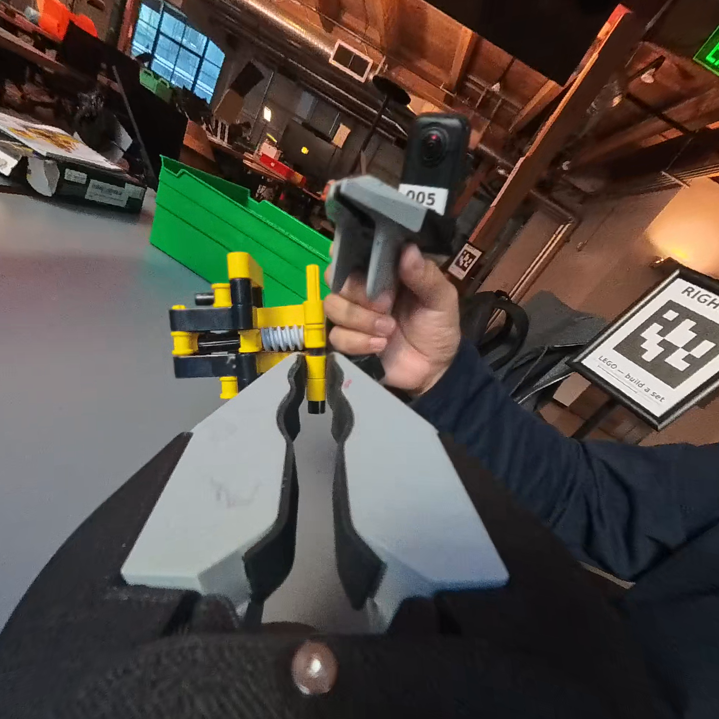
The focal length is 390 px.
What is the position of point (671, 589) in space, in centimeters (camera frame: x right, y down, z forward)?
(23.7, 18.1, 31.5)

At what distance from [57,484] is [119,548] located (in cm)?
13.7

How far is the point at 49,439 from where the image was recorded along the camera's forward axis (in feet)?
0.57

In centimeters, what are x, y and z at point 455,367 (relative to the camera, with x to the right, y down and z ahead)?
(7.6, 1.1, 33.6)

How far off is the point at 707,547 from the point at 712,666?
0.290 feet

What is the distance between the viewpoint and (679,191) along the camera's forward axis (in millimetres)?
5362

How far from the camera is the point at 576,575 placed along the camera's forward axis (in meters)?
0.07

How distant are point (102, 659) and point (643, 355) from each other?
1151 millimetres

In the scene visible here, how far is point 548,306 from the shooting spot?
54.47 inches

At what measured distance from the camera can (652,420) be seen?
921mm

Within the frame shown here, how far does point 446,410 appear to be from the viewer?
338mm

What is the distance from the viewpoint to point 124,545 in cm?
6.2

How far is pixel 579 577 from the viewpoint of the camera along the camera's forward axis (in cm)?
6.5

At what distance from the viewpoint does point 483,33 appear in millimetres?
3458

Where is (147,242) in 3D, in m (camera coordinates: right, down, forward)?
(-0.279, -0.148, 0.497)

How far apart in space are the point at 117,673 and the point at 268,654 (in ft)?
0.06

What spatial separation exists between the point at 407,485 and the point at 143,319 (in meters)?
0.32
